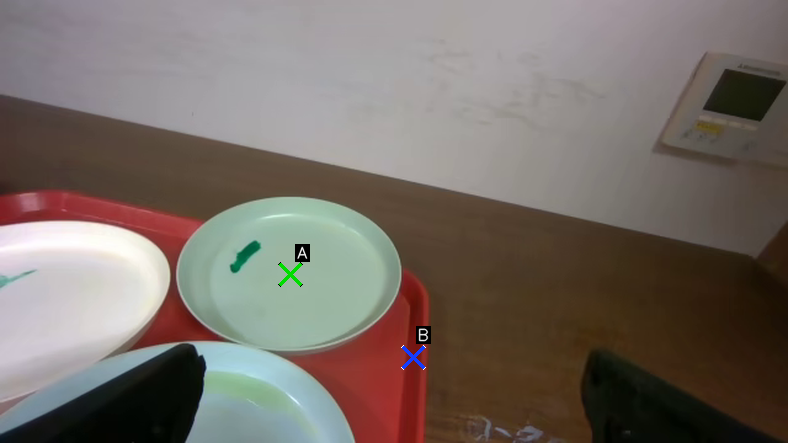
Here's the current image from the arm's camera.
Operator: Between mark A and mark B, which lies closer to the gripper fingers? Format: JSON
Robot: {"result": "mark B"}
